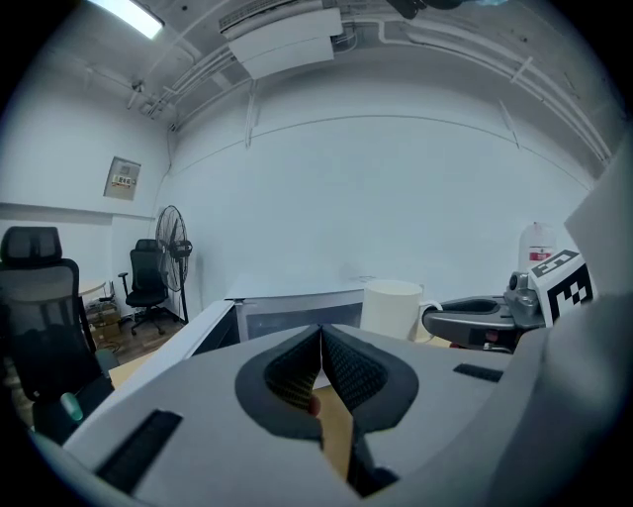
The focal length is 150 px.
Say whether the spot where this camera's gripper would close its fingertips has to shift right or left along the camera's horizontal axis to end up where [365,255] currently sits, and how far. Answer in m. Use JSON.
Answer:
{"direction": "right", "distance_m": 0.303}

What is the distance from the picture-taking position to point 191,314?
139.3cm

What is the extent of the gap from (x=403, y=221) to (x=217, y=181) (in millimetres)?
1691

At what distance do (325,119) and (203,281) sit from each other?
190.3cm

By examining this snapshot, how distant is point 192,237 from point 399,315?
6.291 ft

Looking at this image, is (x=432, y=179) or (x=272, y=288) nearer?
(x=272, y=288)

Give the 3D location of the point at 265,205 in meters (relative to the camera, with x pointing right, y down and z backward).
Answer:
(-0.406, -0.371, -1.114)

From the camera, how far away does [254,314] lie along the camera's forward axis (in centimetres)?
22.4

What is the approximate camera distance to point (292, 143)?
1.055 metres

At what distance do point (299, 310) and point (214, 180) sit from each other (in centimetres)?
168.6

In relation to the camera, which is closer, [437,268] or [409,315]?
[409,315]

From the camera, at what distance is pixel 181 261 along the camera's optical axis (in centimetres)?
111.8

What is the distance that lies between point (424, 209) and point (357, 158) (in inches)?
22.49

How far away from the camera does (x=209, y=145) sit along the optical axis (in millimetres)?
1309

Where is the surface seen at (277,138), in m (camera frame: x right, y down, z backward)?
(-0.345, -0.994, -1.089)

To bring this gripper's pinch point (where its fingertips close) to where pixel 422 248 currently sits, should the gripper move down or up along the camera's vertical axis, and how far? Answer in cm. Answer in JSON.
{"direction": "up", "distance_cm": 8.1}

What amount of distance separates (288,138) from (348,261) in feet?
3.678

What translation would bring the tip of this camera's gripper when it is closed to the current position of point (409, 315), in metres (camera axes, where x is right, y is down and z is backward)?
(0.104, 0.023, -0.046)

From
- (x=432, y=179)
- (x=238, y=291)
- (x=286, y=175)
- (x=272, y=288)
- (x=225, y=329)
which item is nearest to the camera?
(x=225, y=329)

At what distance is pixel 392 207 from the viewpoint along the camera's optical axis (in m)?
0.885

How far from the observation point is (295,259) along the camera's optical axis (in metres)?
1.058

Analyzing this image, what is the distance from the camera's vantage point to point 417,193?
2.743 ft

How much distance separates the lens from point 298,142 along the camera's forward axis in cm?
104.2

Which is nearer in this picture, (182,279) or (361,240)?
(361,240)

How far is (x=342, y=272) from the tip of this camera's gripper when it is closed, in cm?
88.4

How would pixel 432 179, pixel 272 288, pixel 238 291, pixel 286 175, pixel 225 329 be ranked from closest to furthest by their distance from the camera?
pixel 225 329
pixel 238 291
pixel 272 288
pixel 432 179
pixel 286 175

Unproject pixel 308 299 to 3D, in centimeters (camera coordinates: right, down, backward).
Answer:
(-1.5, 7.9, -24.4)
